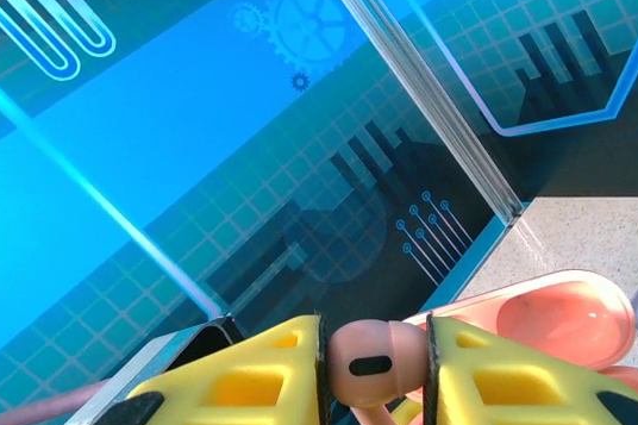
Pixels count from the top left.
### Would nudging the lid seen at (x=571, y=314) rightward in the camera's view give it more room from the pink earbud seen at (x=375, y=356)?
Options: no | yes
yes

### To put the lid seen at (x=571, y=314) dead centre, is aiming the camera a bit more to the left the correct fix?
Options: yes | no
no

